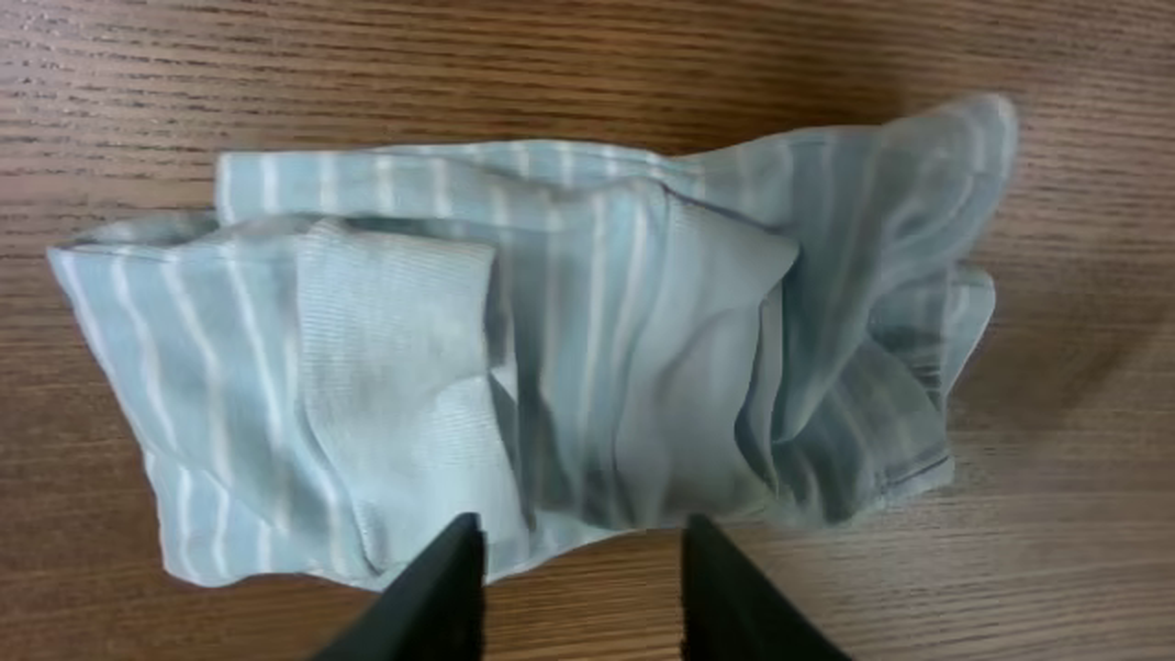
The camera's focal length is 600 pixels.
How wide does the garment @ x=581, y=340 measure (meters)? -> 0.10 m or so.
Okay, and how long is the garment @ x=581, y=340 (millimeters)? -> I'd guess 210 mm.
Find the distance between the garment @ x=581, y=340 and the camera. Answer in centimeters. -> About 13 cm from the camera.
